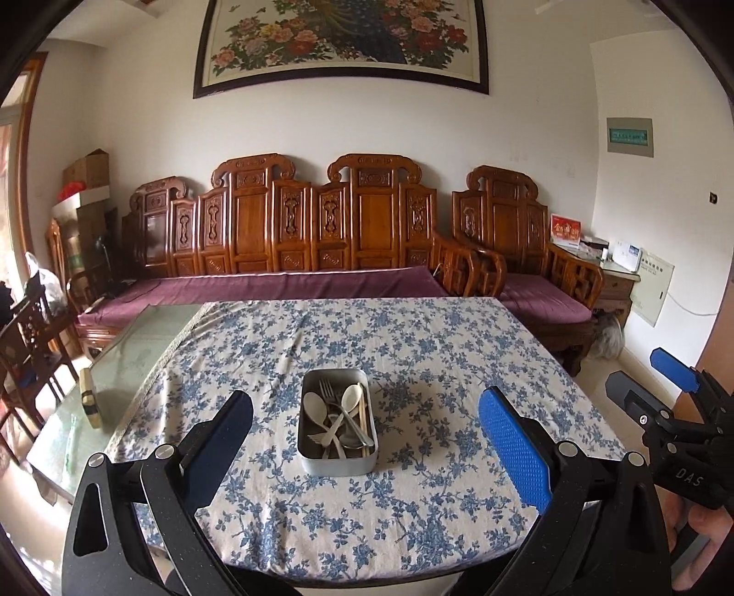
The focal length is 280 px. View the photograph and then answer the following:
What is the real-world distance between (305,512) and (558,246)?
6.270 ft

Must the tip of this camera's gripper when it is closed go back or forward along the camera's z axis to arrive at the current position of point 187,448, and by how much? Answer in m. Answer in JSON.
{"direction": "back", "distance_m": 0.061}

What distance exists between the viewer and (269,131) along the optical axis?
1.318 meters

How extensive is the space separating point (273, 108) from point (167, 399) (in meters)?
1.576

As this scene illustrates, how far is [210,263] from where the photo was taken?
149.5 cm

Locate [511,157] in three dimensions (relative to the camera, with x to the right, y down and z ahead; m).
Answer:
(0.924, -0.988, 1.433)

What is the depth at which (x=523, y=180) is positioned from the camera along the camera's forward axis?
4.788 feet

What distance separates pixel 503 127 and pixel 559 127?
0.521 meters

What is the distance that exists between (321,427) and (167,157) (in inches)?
74.66

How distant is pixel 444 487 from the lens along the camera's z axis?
0.368 metres

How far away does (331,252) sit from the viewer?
1.534 metres

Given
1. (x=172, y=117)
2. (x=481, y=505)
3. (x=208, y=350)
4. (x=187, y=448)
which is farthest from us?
(x=172, y=117)

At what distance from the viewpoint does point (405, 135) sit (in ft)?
4.543

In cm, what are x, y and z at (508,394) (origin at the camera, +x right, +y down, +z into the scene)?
(31.2, 18.3, 54.8)

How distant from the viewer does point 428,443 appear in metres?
0.450

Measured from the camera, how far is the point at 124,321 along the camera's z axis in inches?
38.51

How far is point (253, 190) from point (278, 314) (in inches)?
38.17

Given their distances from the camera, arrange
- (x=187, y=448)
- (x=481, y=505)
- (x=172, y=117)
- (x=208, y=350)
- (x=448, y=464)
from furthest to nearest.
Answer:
(x=172, y=117), (x=208, y=350), (x=448, y=464), (x=481, y=505), (x=187, y=448)

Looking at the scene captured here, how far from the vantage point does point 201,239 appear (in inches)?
57.44

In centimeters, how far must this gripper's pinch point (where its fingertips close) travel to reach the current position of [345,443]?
35.0

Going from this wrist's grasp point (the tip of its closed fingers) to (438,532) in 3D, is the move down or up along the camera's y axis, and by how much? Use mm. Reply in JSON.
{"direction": "down", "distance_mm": 276}

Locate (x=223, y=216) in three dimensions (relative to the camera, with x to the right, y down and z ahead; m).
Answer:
(-0.840, -0.562, 1.441)

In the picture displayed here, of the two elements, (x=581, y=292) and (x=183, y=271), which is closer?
(x=581, y=292)

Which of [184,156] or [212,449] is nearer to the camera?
[212,449]

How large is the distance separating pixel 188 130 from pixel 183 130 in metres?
0.042

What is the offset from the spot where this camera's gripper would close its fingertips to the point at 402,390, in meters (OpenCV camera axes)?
(0.076, 0.130, 0.442)

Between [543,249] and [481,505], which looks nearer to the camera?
[481,505]
